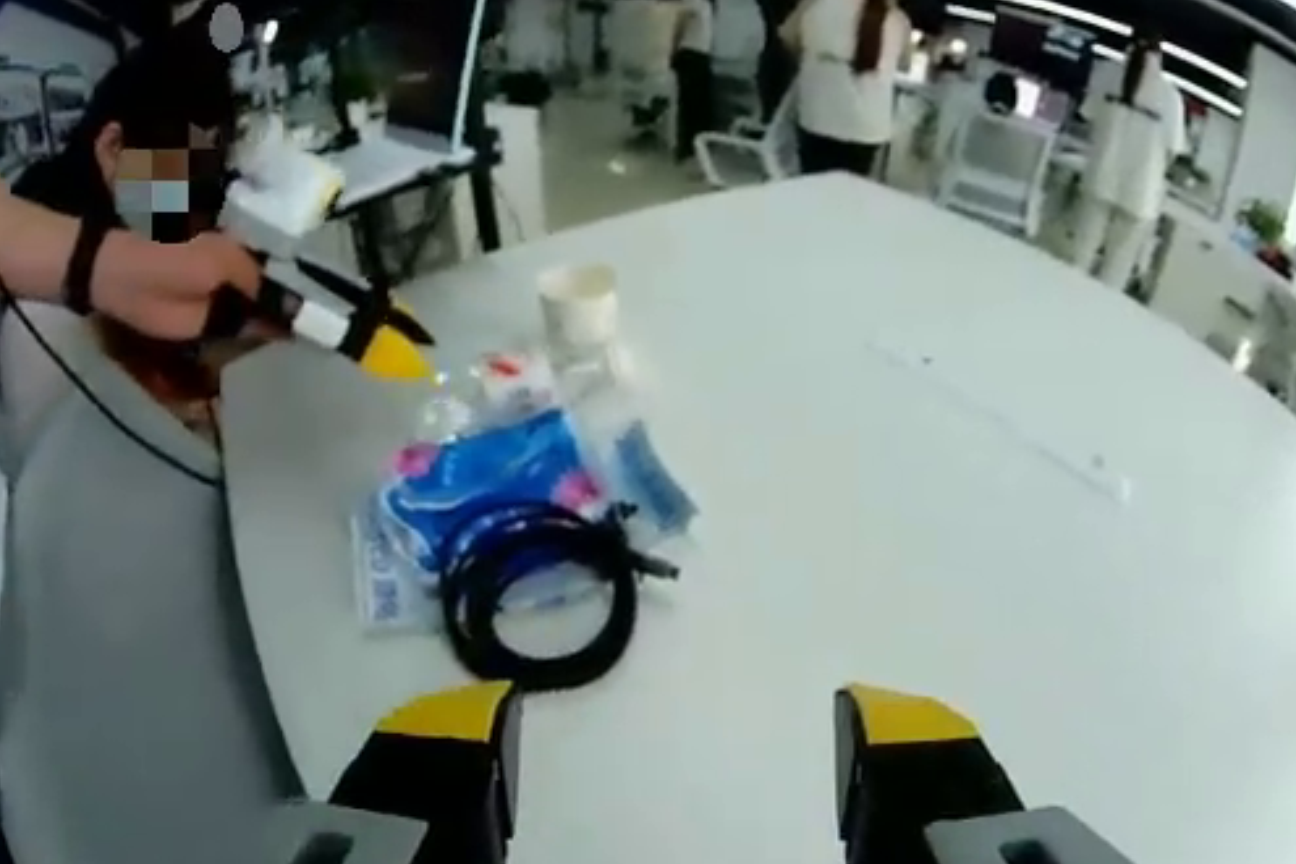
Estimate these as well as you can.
Query: What width must the gripper clear to close on the paper cup at (582, 312)? Report lengths in centimetres. Roughly is fine.
Result: 6
Query: Report the depth value at the paper cup at (582, 312). Report lengths in centimetres. Roughly is fine.
Result: 41
